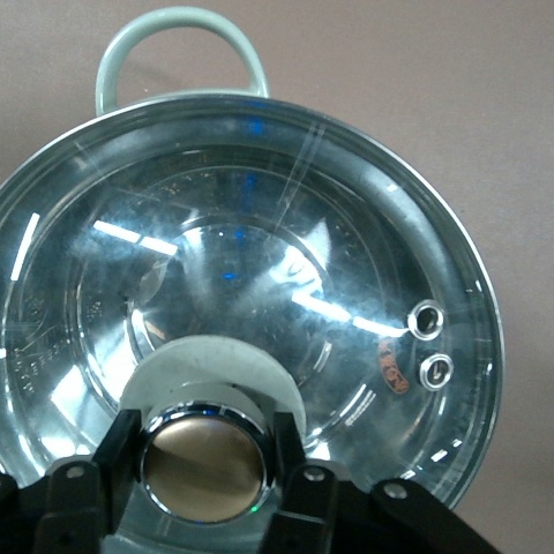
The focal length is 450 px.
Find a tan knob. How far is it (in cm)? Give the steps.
Pixel: (202, 462)
Endpoints: (142, 469), (263, 469)
Apparent size = 263 - 142 = 121 px
Actual size ≈ 3.7 cm
Depth = focal length * actual size / apparent size = 450 * 3.7 / 121 = 13.8 cm
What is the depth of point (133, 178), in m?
0.188
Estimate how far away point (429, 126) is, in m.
0.290
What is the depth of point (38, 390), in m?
0.210
